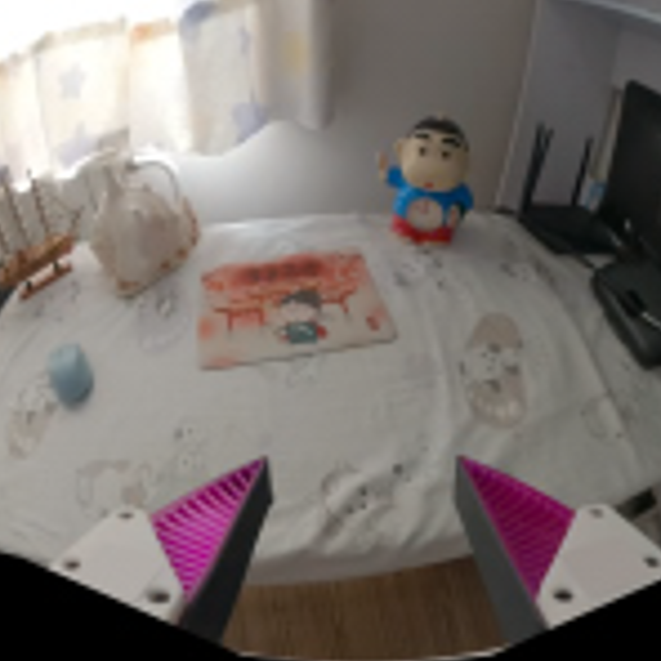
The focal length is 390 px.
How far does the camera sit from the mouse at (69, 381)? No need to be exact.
42cm or so.
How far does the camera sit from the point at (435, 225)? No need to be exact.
62cm or so.
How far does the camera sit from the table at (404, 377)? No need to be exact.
47cm or so.
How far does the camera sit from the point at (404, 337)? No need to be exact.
52cm or so.
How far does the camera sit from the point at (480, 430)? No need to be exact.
42cm or so.
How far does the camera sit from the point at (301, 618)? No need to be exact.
87cm or so.
